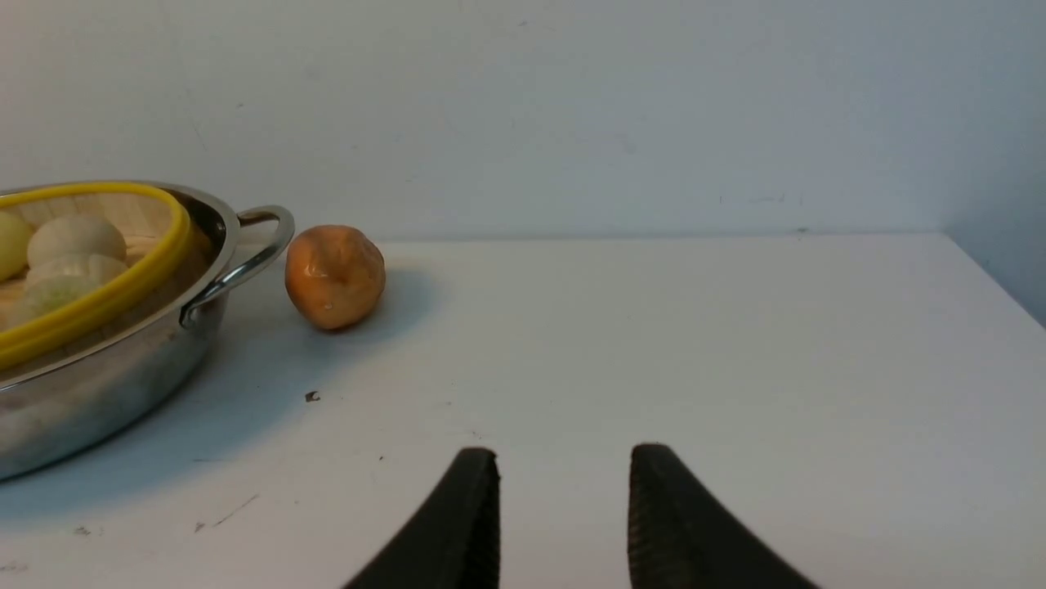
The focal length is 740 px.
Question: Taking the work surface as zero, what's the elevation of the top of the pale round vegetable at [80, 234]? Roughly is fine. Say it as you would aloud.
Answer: nine centimetres

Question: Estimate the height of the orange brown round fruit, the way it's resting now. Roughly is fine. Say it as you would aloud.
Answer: six centimetres

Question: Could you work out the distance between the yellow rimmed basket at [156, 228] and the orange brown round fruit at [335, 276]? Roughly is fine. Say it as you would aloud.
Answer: fourteen centimetres

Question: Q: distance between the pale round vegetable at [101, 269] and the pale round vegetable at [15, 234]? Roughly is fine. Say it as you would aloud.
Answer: eleven centimetres

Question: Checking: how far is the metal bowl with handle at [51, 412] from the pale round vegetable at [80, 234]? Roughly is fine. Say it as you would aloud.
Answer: thirteen centimetres

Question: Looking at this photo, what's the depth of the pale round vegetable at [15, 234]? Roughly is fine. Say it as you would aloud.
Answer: forty-eight centimetres

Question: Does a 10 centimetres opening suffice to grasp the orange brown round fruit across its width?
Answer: yes

